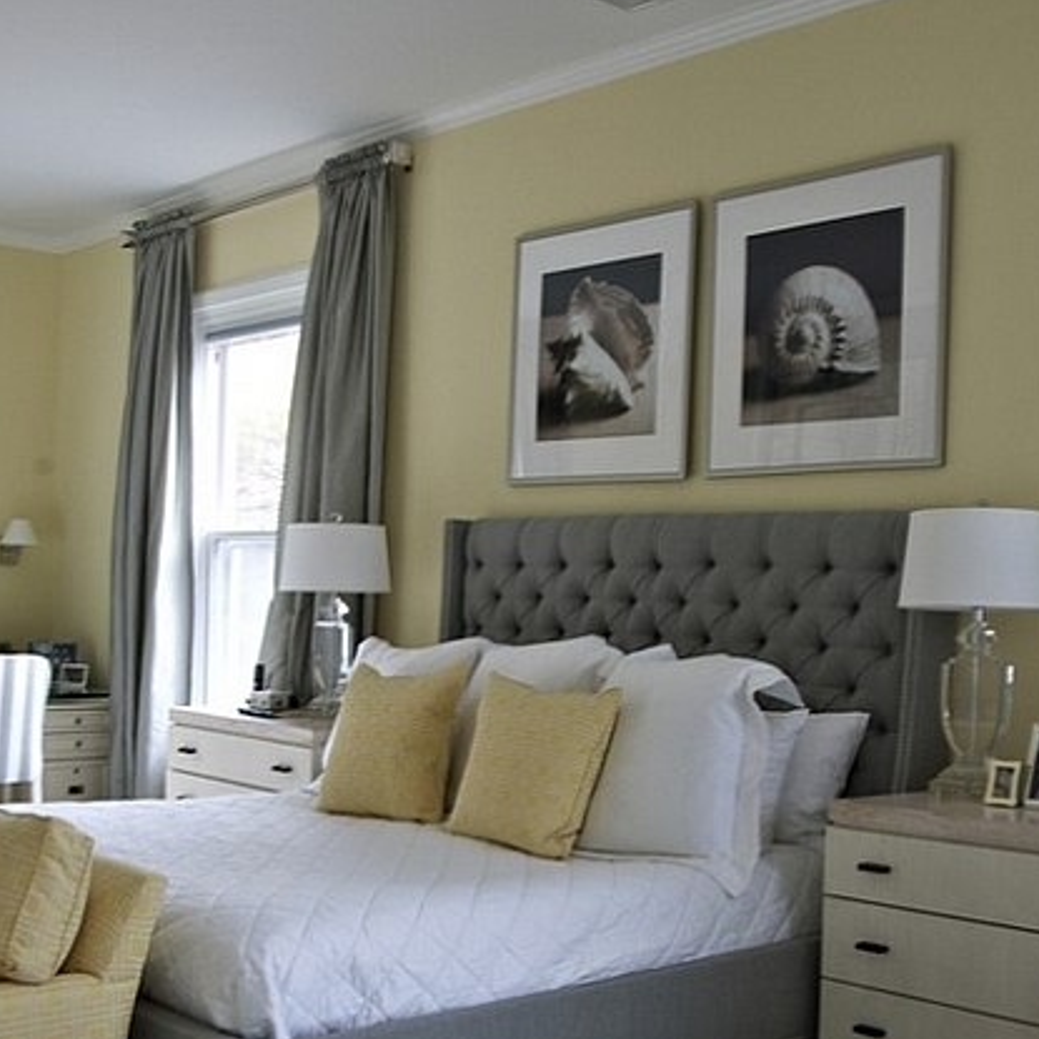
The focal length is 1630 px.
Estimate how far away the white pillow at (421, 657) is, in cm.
450.8
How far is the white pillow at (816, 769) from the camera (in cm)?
384.6
